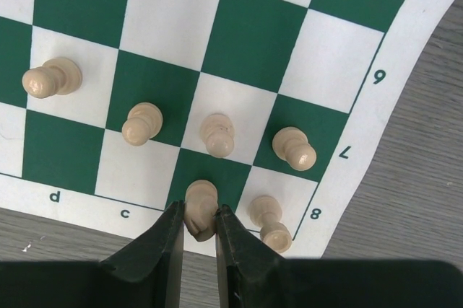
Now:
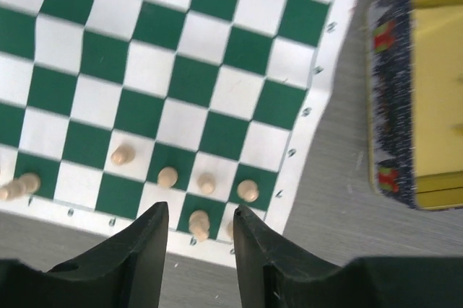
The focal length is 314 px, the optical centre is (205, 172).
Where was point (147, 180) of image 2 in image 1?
[108, 127]
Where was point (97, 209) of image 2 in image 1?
[25, 176]
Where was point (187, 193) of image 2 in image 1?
[181, 151]
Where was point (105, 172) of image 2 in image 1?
[29, 112]
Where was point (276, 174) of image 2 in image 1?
[344, 116]
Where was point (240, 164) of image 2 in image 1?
[279, 97]
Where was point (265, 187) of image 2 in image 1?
[321, 141]
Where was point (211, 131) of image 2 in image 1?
[229, 32]
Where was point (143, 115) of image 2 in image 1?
out of view
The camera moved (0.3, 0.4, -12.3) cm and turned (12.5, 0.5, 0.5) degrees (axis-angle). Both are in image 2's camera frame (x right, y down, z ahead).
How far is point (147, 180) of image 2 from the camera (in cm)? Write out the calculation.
Same point in image 1: (108, 127)
Lens distortion: small
Without the rotation = (108, 127) rotated by (-12.5, -0.5, -0.5) degrees = (106, 197)
Disparity in x = 106 − 147 = -41 px
Pixels from centre = 106 − 205 = -99 px
Depth = (focal length × move right − pixels from centre × move ahead) ÷ disparity = (314 × 0.3 − (-99) × (-12.3)) ÷ (-41) = (94.2 − 1217.7) ÷ (-41) = -1123.5 ÷ (-41) = 27.4 cm
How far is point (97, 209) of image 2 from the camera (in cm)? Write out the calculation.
Same point in image 1: (25, 176)
Lens distortion: small
Without the rotation = (25, 176) rotated by (-12.5, -0.5, -0.5) degrees = (17, 248)
Disparity in x = 17 − 97 = -80 px
Pixels from centre = 17 − 205 = -188 px
Depth = (focal length × move right − pixels from centre × move ahead) ÷ disparity = (314 × 0.3 − (-188) × (-12.3)) ÷ (-80) = (94.2 − 2312.4) ÷ (-80) = -2218.2 ÷ (-80) = 27.7 cm
